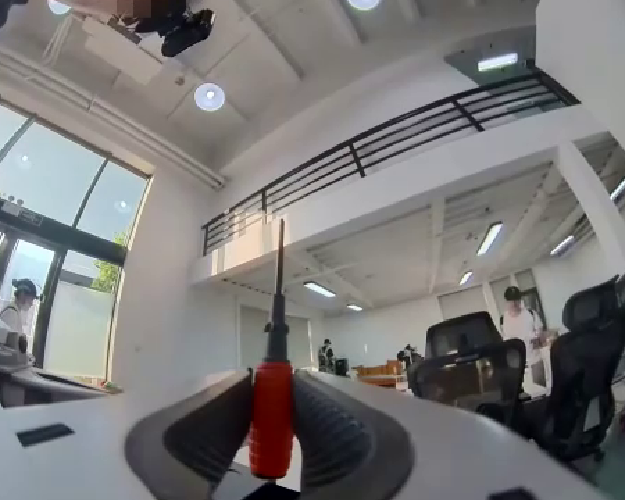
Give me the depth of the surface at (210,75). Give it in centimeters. 330.6 cm
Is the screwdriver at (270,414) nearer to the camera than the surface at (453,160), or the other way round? The screwdriver at (270,414)
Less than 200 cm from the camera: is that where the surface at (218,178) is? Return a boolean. False
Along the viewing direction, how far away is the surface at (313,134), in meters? 3.502 m
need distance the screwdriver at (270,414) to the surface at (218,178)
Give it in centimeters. 496.4 cm
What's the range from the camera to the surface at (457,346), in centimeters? 75.6 cm
